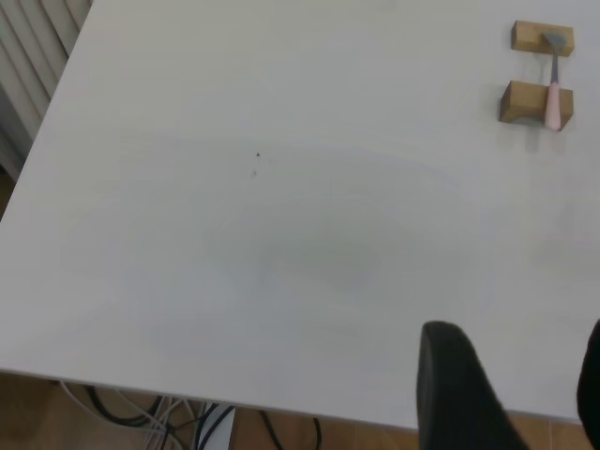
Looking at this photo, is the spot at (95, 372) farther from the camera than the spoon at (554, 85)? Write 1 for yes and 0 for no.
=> 0
